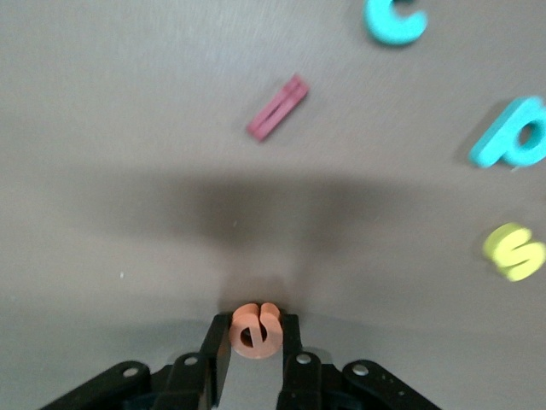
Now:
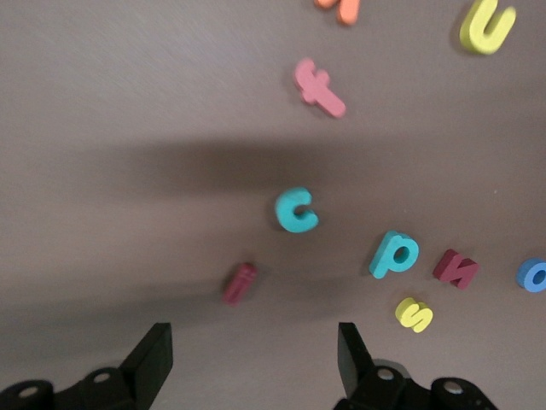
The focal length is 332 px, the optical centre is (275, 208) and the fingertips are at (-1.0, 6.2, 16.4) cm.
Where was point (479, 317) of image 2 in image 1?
out of view
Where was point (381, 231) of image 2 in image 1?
[506, 95]
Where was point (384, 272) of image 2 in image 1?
[495, 157]
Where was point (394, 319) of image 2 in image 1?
[481, 253]
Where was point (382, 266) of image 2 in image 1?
[495, 147]
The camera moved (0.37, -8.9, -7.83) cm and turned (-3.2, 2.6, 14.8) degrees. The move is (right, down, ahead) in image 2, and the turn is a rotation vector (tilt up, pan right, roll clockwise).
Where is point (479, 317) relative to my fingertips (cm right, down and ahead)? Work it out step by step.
In image 1: out of view, so can't triangulate
Estimated depth ~ 24.5 cm
Right of the camera ~ 15.2 cm
Down from the camera ~ 8.1 cm
From the fingertips = (right, down, depth) - fingertips = (15.2, 8.1, 24.5) - (-1.0, 6.2, 16.4) = (16.2, 1.9, 8.1) cm
Between the fingers? no
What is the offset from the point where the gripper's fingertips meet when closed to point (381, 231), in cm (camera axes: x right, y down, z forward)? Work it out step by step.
In image 1: (506, 95)
Lens distortion: small
Corrected for the turn = (506, 95) rotated by (3.2, -2.6, -14.8) degrees = (452, 24)
Disparity in y = 24 - 231 = -207 px
Pixels from centre = 24 - 208 = -184 px
Depth = (focal length * move down - pixels from centre * move ahead) / disparity = (332 * (-8.9) - (-184) * (-7.83)) / (-207) = (-2954.8 - 1440.72) / (-207) = -4395.52 / (-207) = 21.2 cm
Right of the camera = (x - centre x) * depth / focal length = (381 - 275) * 21.2 / 332 = 6.8 cm
Down from the camera = (y - centre y) * depth / focal length = (231 - 208) * 21.2 / 332 = 1.5 cm
From the fingertips = (right, down, depth) - fingertips = (6.8, 1.5, 21.2) - (-1.0, 6.2, 16.4) = (7.8, -4.7, 4.8) cm
Between the fingers? no
